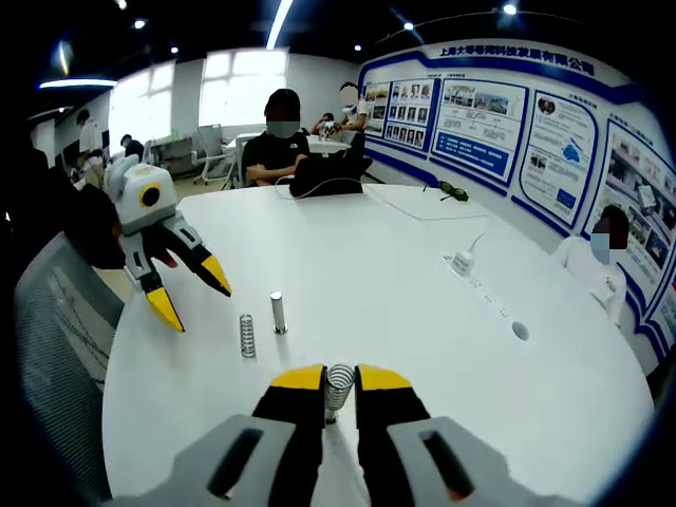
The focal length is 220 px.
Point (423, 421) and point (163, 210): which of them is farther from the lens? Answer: point (163, 210)
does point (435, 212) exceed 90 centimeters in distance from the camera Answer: No
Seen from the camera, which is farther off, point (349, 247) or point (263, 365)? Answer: point (349, 247)
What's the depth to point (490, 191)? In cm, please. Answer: 178.3
